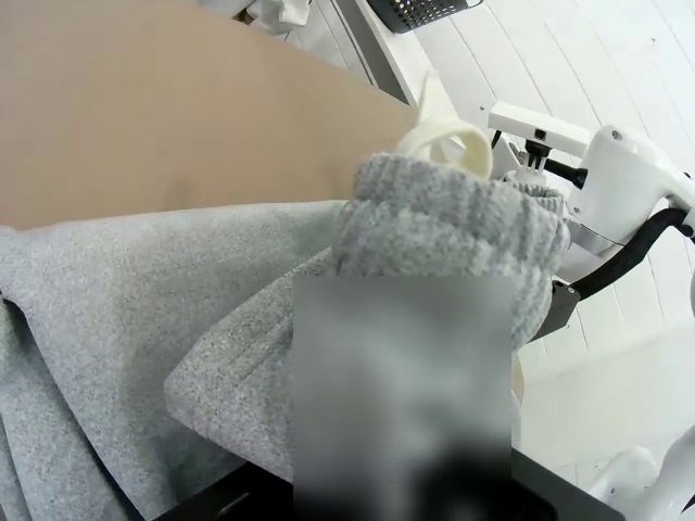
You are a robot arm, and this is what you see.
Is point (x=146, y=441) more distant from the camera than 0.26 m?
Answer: No
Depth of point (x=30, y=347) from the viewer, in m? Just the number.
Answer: 0.095
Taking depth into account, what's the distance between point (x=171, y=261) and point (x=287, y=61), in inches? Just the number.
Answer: 9.5
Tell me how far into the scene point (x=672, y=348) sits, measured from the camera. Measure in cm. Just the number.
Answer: 128.8
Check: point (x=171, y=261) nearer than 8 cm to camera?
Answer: No
